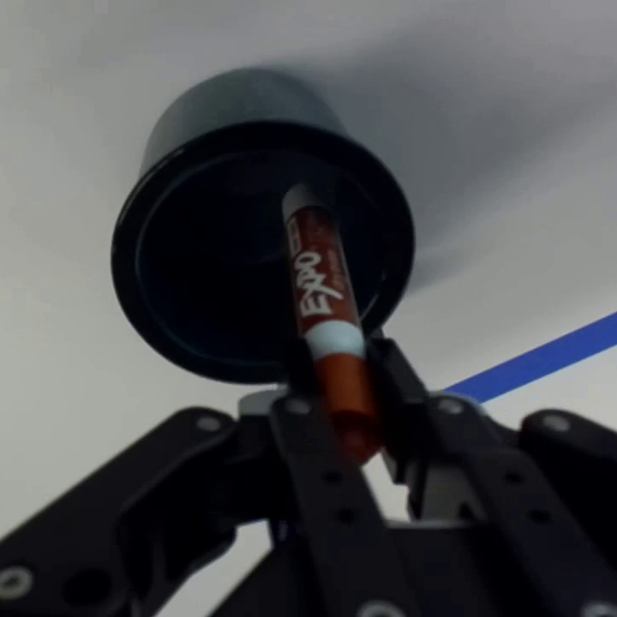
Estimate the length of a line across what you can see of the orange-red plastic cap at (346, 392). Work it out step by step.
Physical size ≈ 2.8 cm
Edge pixels: (337, 354), (364, 462)
Apparent size = sqrt((364 - 337)^2 + (462 - 354)^2) = 111 px
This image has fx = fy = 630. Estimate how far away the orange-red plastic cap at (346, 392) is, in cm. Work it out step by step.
Distance from the camera = focal length * physical size / apparent size = 630 * 2.8 / 111 = 15.9 cm
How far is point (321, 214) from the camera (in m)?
0.222
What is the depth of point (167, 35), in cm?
25.8
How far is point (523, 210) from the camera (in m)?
0.307
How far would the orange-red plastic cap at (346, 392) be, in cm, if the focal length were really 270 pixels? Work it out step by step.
Distance from the camera = focal length * physical size / apparent size = 270 * 2.8 / 111 = 6.8 cm
